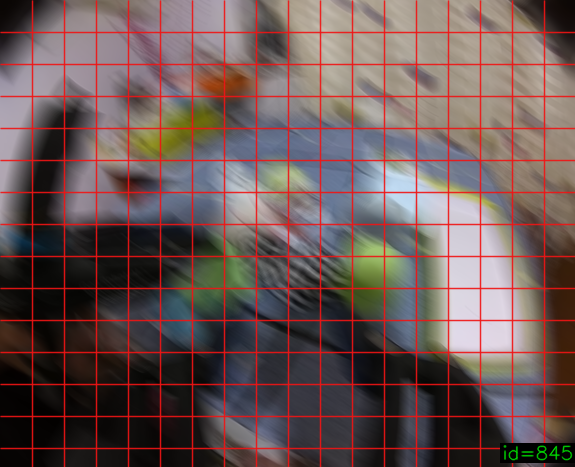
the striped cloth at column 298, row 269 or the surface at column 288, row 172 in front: the striped cloth at column 298, row 269
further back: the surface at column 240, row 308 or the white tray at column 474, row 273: the white tray at column 474, row 273
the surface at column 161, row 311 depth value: 18.6 cm
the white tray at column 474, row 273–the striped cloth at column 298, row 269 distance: 23.1 cm
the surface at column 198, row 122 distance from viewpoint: 62.3 cm
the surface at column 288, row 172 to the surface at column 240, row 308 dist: 24.9 cm
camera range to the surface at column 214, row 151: 53.1 cm
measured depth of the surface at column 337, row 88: 56.5 cm
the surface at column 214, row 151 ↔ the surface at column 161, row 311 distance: 47.1 cm
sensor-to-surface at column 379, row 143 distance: 49.2 cm
